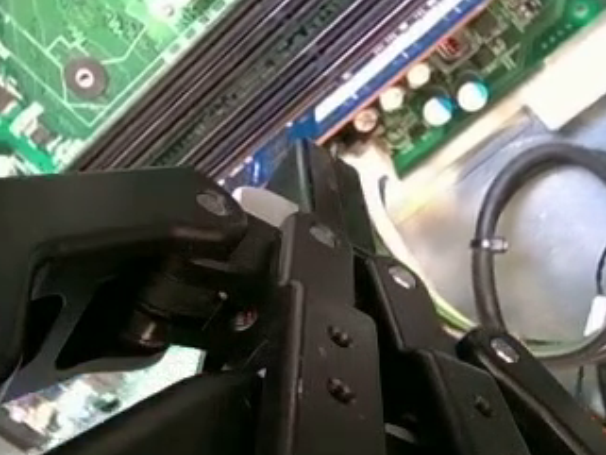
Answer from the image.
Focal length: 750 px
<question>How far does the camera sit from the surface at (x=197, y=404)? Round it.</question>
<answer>8cm</answer>
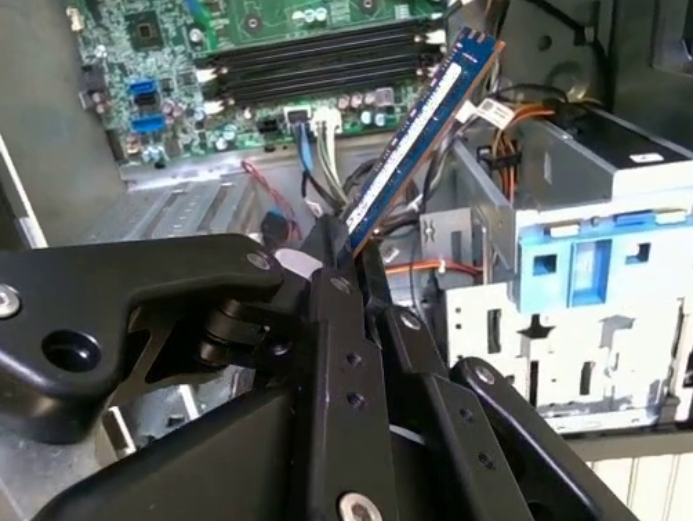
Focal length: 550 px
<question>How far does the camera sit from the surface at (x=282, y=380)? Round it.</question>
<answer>10cm</answer>
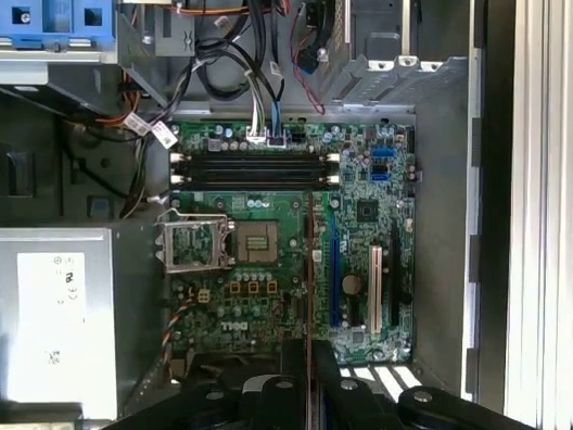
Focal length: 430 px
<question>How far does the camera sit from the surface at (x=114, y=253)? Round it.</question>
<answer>28cm</answer>
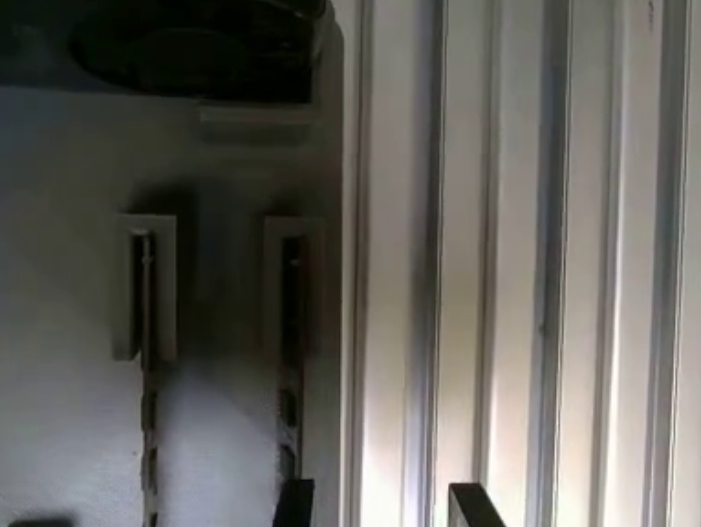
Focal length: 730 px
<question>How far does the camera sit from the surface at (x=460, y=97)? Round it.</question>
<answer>21cm</answer>
